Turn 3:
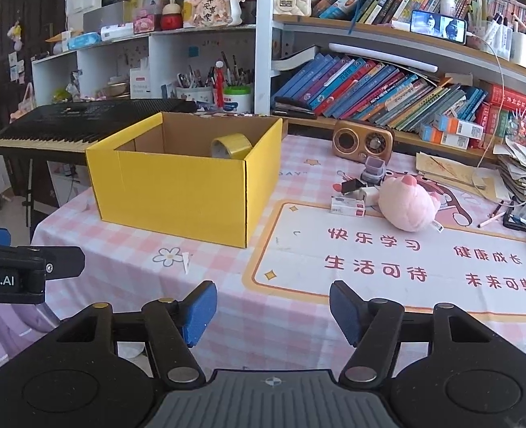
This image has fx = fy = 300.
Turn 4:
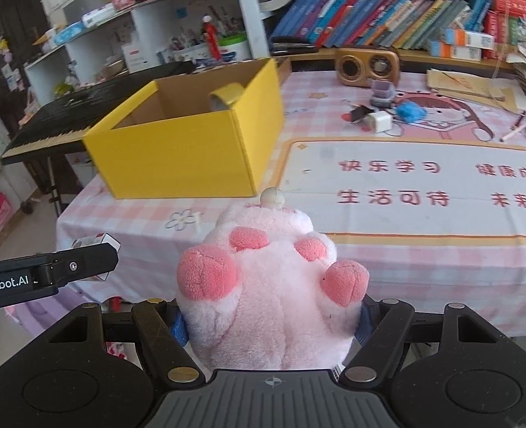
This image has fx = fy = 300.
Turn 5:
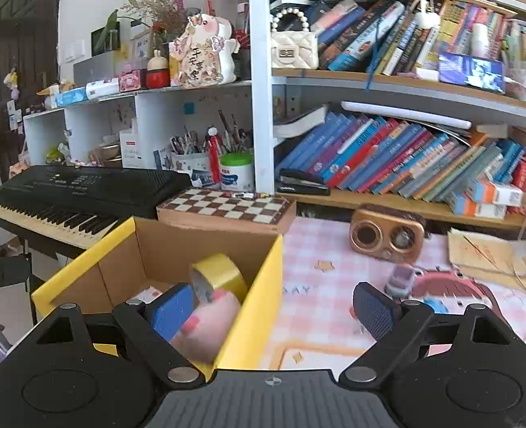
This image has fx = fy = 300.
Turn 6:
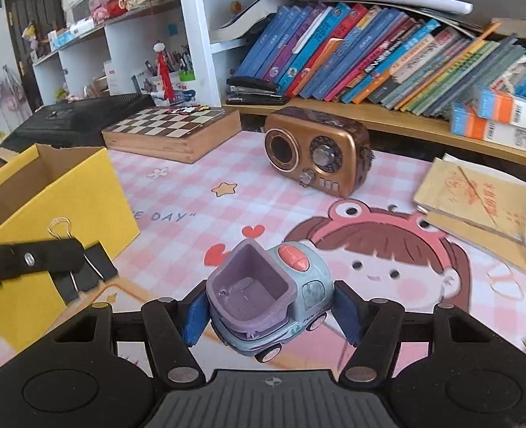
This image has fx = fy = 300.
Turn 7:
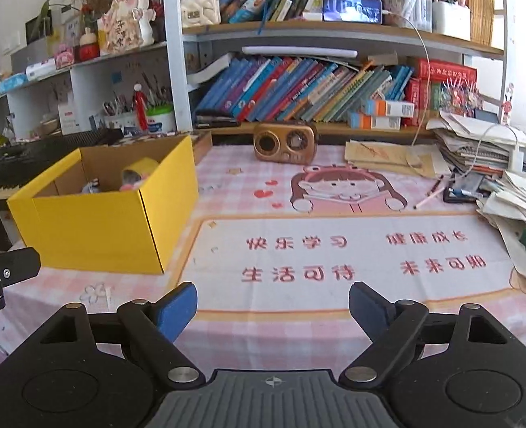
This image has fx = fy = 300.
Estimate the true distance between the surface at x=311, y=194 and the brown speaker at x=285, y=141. 16.0 centimetres
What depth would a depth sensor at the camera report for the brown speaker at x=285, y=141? 62.8 centimetres
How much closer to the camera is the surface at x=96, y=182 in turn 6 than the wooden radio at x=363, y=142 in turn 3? 33.9 centimetres
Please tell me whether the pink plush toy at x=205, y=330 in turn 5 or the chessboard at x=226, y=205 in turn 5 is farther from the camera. The chessboard
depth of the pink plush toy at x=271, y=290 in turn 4 10.4 centimetres
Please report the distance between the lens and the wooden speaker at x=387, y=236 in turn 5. 49.3 centimetres
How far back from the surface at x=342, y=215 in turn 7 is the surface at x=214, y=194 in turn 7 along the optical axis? 8.6 centimetres
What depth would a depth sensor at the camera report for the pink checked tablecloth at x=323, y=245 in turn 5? 57.2 centimetres
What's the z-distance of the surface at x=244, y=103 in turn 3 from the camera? 88.1 centimetres
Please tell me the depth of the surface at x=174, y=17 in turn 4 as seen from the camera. 93.4 centimetres
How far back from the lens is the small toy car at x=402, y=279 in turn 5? 40.7 centimetres
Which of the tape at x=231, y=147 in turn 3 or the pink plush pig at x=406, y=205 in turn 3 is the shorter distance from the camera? The pink plush pig
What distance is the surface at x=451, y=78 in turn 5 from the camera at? 49.3 centimetres
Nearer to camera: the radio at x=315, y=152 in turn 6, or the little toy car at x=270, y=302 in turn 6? The little toy car
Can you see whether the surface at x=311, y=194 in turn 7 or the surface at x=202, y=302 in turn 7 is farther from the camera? The surface at x=311, y=194 in turn 7
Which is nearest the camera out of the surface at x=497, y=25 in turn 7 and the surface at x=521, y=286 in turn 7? The surface at x=521, y=286 in turn 7
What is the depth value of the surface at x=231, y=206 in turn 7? 50.2 centimetres
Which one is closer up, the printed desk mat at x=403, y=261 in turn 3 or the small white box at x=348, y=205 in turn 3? The printed desk mat
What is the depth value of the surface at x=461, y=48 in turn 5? 48.9 centimetres
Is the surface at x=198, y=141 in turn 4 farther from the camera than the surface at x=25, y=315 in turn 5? No
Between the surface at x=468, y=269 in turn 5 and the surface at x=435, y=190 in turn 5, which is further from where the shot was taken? The surface at x=435, y=190 in turn 5
